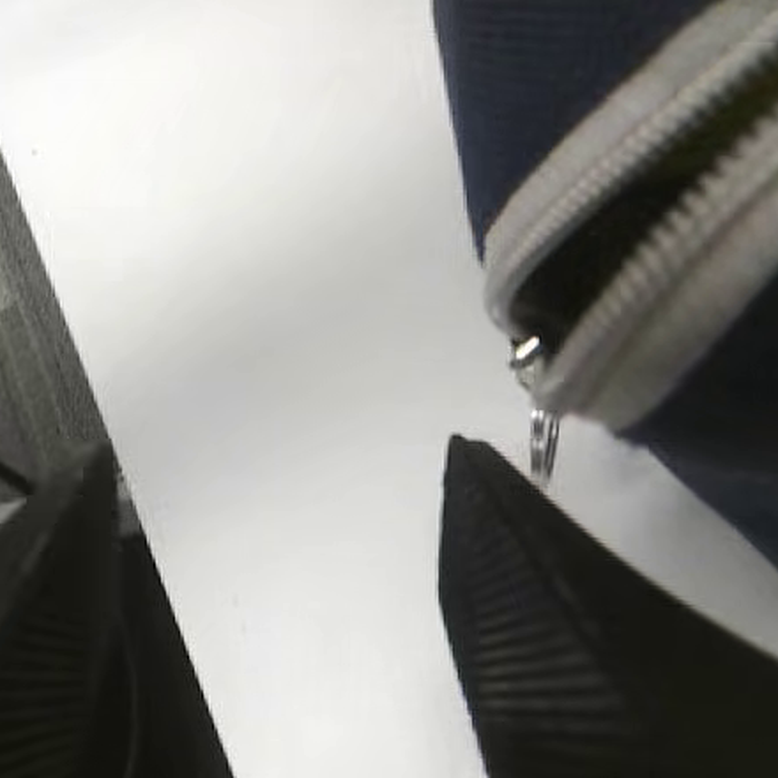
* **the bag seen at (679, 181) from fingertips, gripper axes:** 38 millimeters right, 51 millimeters up and 20 millimeters back.
